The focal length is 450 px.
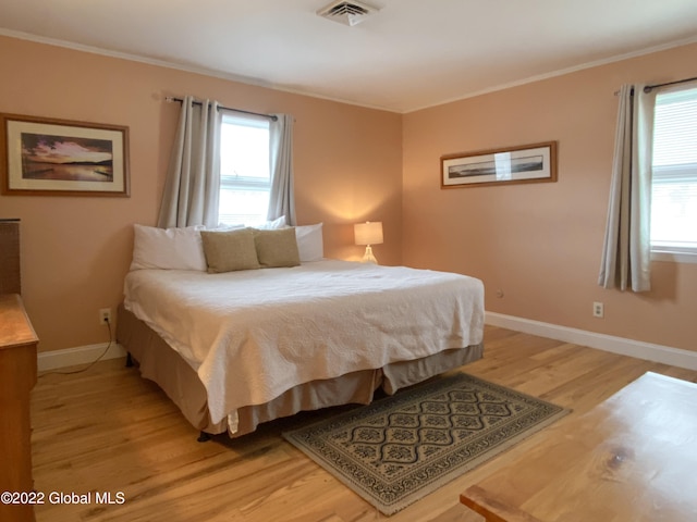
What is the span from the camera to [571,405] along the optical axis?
103 inches

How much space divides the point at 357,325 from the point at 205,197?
2065mm

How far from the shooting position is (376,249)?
16.9 feet

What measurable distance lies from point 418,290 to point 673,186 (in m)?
2.16

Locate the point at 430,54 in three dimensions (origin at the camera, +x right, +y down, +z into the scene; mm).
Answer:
(626, -1571, 3416)

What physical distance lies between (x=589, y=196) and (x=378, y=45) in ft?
6.83

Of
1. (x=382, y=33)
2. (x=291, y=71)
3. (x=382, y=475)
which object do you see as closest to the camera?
(x=382, y=475)

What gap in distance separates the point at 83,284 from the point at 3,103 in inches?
51.4

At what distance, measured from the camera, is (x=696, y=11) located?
105 inches

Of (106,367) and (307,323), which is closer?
(307,323)

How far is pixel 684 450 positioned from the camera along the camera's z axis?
1110mm

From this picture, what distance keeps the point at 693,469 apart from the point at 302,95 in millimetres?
4128

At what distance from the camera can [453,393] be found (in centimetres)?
277

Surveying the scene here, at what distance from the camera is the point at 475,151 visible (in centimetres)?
447

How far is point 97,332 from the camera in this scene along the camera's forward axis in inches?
134

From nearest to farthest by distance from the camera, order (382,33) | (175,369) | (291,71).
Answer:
(175,369), (382,33), (291,71)

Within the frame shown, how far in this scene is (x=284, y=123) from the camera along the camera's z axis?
4.12 meters

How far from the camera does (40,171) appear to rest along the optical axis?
3.10m

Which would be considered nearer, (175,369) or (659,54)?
(175,369)

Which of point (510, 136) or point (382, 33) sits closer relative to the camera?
point (382, 33)

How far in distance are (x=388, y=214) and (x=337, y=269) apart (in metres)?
1.88

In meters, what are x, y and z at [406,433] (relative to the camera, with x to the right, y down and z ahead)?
(0.30, 0.87, 2.27)

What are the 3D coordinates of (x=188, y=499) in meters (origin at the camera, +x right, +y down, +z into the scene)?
(-0.62, 0.94, 1.76)
